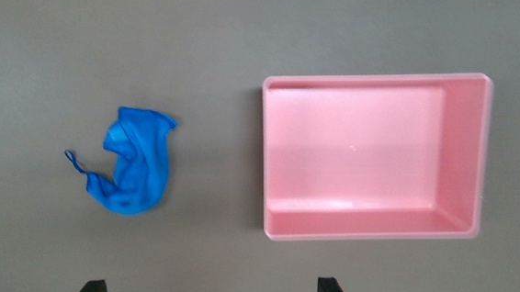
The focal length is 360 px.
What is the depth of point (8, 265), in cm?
66.5
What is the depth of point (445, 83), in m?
0.578
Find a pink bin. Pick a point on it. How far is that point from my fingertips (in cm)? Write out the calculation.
Where the fingertips would meet: pixel (213, 285), depth: about 16.4 cm
Pink bin: pixel (374, 156), depth: about 61.1 cm
Forward = object depth - fingertip depth = 61.1 - 16.4 = 44.7 cm
Right of the fingertips: about 24.8 cm
Down from the fingertips: about -5.8 cm
Straight-line distance = sqrt(forward^2 + right^2 + down^2) = sqrt(44.7^2 + 24.8^2 + (-5.8)^2) = 51.4 cm
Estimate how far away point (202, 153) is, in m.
0.621
